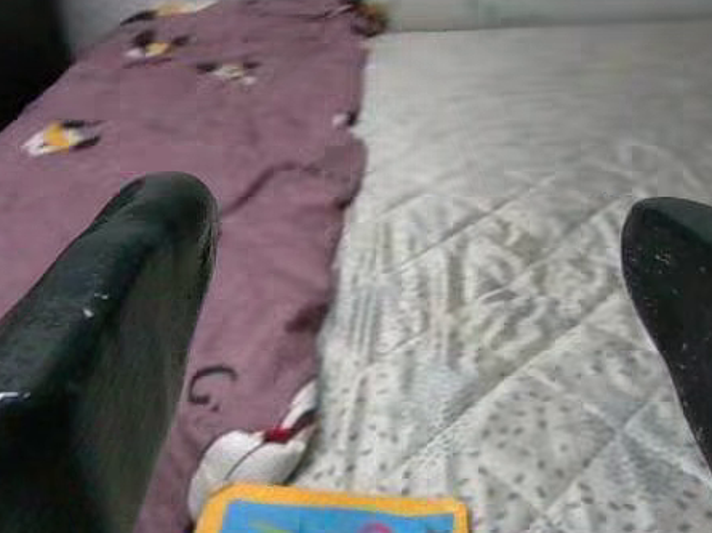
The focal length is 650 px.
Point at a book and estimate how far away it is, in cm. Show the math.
Pixel: (330, 527)
Edge pixels: (199, 519), (469, 519)
Size in pixels = 469 - 199 = 270 px
Real size ≈ 18.7 cm
Depth = focal length · real size / size in pixels = 650 · 18.7 / 270 = 45.0 cm
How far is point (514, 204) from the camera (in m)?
0.807
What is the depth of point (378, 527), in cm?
44.5
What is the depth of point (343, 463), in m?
0.501
